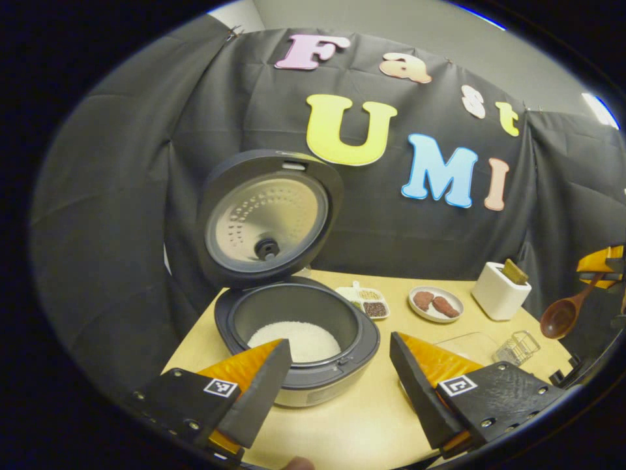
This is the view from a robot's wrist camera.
At what distance from the camera does point <442, 325> appear? In inches, please.
Answer: I'd say 20.0 in.
From where this photo was taken, how far away is point <208, 332>? In inches, please.
Answer: 16.4 in or so.
How far into the scene is point <285, 243>, counting from the camera? In inches, please.
Answer: About 15.6 in from the camera.
Find the distance between point <332, 353> and the camera. In inches, please.
Answer: Around 13.5 in.
How far back from point <237, 318> is point <183, 174> along the optical axis? In inches, please.
Answer: 16.2 in more distance.
i need the depth for point <351, 132>
In inches, please.
Answer: About 27.5 in from the camera.
